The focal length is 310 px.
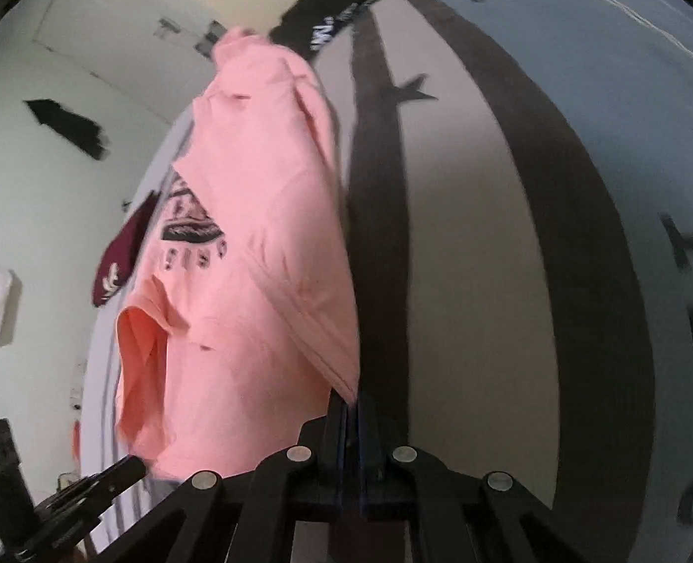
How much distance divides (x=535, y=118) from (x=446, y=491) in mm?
197

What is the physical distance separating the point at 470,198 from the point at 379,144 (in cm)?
8.9

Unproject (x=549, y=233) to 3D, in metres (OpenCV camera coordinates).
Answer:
(0.092, -0.025, 0.117)

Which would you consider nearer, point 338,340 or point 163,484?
point 338,340

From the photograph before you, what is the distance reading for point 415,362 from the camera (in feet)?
0.434

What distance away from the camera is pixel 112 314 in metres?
0.489

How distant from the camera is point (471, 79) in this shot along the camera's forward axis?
0.186 m

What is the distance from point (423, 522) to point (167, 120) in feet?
9.572

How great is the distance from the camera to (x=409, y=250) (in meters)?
0.157

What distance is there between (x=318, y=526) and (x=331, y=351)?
98 millimetres

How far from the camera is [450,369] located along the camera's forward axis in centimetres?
12.2

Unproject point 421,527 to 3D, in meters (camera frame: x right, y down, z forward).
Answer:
(0.016, 0.051, 0.048)

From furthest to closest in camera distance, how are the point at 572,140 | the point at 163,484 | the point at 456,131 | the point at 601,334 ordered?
the point at 163,484 > the point at 456,131 > the point at 572,140 > the point at 601,334

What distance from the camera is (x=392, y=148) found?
19.7cm

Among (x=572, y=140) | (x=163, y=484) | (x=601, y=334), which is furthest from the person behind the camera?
(x=163, y=484)

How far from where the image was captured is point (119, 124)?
167.5cm

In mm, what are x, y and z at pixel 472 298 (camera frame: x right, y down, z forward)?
(56, 7, 129)

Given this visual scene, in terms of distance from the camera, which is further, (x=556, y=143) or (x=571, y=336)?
(x=556, y=143)

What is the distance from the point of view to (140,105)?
1.824 m

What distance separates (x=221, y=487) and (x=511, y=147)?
7.87 inches

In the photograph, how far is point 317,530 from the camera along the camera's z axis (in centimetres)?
11.9

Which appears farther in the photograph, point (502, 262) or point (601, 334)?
point (502, 262)

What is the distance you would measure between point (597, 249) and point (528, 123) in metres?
0.092
